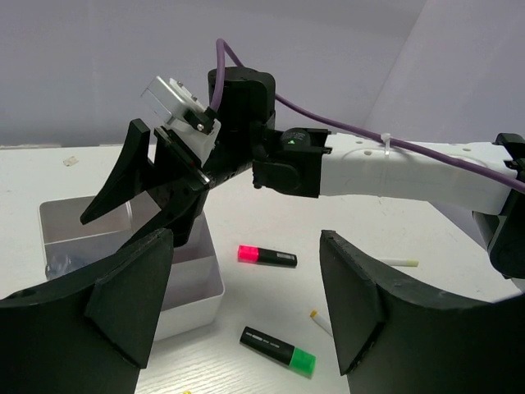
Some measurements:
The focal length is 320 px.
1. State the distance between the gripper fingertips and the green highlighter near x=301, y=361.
0.345 m
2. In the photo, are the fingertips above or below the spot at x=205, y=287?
above
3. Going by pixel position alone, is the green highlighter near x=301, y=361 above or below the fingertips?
below
